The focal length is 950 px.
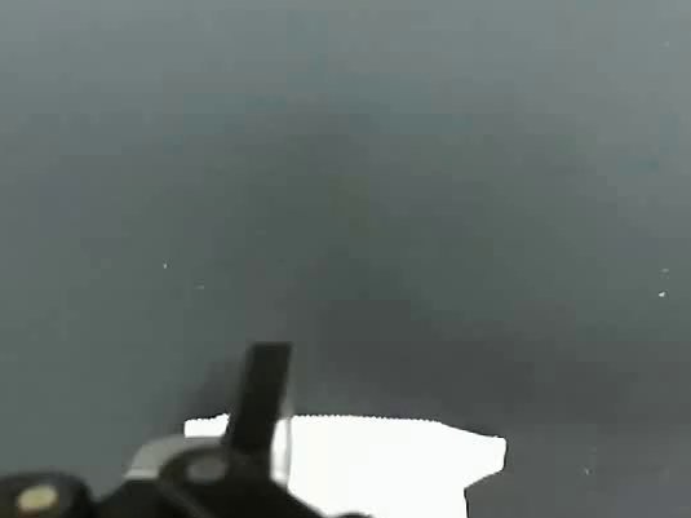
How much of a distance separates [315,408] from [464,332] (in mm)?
93

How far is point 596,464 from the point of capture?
517mm

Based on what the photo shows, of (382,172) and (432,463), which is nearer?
(382,172)

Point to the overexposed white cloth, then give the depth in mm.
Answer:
(384,482), 532 mm

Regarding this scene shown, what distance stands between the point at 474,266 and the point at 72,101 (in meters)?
0.22

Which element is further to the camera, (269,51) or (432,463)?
(432,463)

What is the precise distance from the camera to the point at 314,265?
493mm

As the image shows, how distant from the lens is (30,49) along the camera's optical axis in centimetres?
46.8

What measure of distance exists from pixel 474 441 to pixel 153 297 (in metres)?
0.19

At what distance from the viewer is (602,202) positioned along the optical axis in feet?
1.54

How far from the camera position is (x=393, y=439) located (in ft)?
1.71

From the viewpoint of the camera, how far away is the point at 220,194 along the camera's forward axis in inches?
19.07

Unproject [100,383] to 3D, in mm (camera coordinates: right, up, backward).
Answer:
(-135, -69, -527)

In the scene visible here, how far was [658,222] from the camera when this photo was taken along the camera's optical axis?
0.47 m

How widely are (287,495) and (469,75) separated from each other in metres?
0.37

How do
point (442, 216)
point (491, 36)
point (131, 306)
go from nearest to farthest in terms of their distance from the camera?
point (491, 36)
point (442, 216)
point (131, 306)

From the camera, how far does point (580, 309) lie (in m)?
0.49

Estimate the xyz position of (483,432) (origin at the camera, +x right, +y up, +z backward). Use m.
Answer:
(0.076, -0.095, -0.516)
